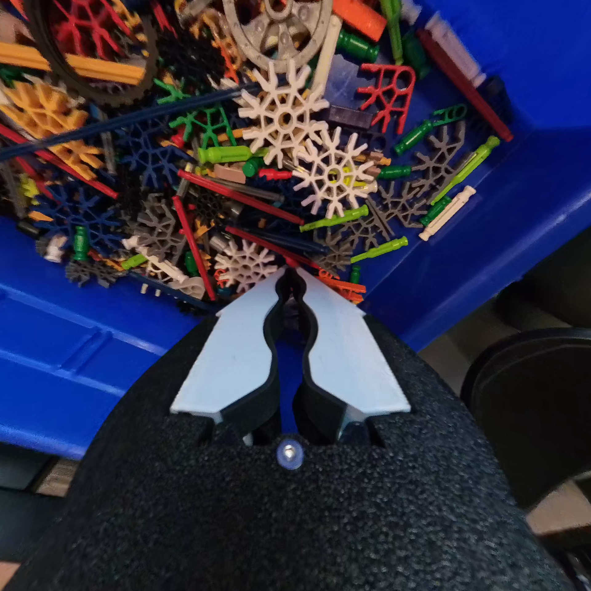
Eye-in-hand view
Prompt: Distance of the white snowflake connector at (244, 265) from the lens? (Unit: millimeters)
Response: roughly 147 mm

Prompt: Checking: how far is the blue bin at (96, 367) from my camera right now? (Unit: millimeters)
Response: roughly 116 mm

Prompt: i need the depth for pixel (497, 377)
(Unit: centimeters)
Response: roughly 12.0 cm

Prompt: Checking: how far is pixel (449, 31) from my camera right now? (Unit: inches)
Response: roughly 3.8 in

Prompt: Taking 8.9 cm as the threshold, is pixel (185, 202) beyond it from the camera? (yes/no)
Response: yes

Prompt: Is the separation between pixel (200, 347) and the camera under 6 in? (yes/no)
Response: yes

